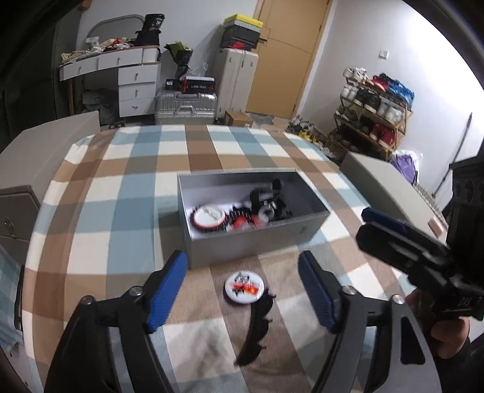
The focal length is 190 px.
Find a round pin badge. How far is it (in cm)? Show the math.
Position in the image: (244, 287)
Edges: (224, 287), (264, 287)
Size in the image = 264 - 224 = 40 px
Physical size ≈ 4.3 cm
Distance from the camera = focal length · physical size / size in the image = 190 · 4.3 / 40 = 20.4 cm
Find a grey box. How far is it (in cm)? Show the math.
Position in the image: (217, 187)
Edges: (245, 170), (262, 253)
Size in the image = √((262 - 245)² + (253 - 170)²) = 85 px
Physical size ≈ 11.2 cm
Distance from the camera = focal length · physical size / size in the image = 190 · 11.2 / 85 = 25.0 cm
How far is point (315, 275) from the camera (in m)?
0.083
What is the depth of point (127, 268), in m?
0.178
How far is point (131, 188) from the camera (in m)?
0.265
